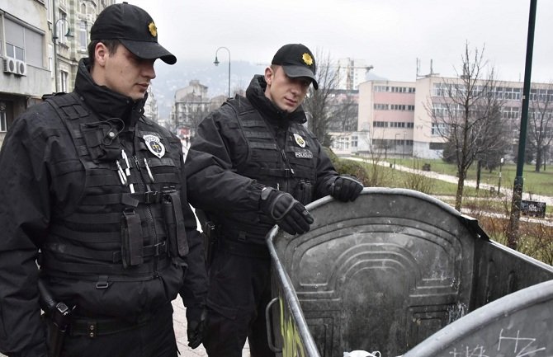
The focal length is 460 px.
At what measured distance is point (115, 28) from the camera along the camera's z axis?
1.93 m

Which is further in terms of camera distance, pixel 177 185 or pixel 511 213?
pixel 511 213

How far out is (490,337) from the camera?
1210 mm

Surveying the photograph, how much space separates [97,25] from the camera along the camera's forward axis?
1.95 meters

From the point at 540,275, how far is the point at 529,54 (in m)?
6.50

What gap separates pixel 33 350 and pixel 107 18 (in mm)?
1369

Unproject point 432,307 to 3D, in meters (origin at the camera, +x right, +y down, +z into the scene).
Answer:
(0.87, 0.72, 2.56)

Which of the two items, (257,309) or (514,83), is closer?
(257,309)

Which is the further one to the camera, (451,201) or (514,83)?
(514,83)

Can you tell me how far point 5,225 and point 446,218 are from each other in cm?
209

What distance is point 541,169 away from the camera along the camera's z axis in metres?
45.5

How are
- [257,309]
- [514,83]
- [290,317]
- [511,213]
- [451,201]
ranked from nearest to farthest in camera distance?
1. [290,317]
2. [257,309]
3. [511,213]
4. [451,201]
5. [514,83]

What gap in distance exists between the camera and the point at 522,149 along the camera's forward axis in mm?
7621

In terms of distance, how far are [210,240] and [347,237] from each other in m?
0.91

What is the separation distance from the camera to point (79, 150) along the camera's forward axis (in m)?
1.83

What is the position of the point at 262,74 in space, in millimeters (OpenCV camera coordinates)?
(-95, -725, 3189)

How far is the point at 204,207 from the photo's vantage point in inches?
101

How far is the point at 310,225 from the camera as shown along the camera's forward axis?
2432 millimetres

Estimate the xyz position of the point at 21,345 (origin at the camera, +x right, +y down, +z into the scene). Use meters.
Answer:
(-0.94, 0.62, 1.69)

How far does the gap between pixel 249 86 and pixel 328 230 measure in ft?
3.67

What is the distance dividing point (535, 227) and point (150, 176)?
6674 mm

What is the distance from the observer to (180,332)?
3930mm

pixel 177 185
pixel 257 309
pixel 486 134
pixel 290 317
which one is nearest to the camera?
pixel 290 317
